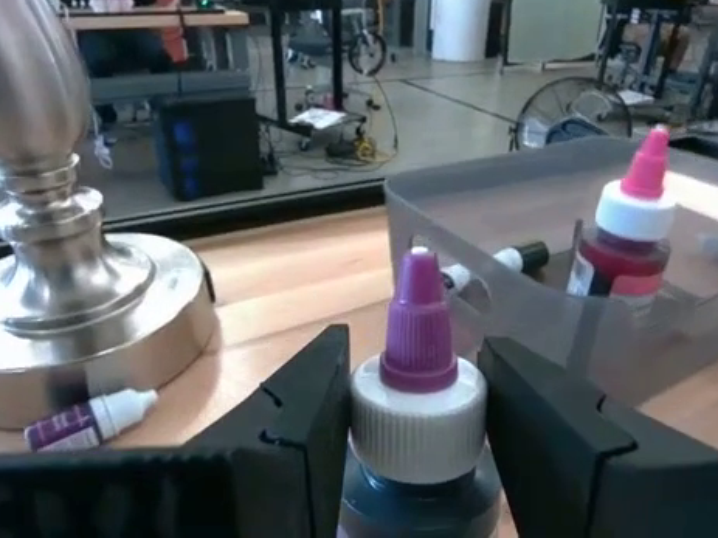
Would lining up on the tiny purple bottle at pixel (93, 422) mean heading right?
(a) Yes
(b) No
(b) No
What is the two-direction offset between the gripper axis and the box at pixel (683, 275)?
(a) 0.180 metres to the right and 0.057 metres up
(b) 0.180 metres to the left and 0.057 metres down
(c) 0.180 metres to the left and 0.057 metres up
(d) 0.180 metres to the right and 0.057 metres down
(d) 0.180 metres to the right and 0.057 metres down
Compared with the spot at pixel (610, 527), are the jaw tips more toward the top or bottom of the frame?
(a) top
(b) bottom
(a) top
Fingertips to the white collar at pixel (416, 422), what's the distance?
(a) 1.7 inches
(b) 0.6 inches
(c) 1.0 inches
(c) 1.0 inches
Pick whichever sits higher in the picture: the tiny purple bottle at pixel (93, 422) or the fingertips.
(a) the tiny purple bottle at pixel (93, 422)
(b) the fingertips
(b) the fingertips
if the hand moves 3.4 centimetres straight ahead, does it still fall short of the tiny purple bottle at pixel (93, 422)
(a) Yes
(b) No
(a) Yes
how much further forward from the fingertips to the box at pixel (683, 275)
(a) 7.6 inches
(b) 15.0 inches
(a) 7.6 inches
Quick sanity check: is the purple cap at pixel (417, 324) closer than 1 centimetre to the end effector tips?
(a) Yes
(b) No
(b) No
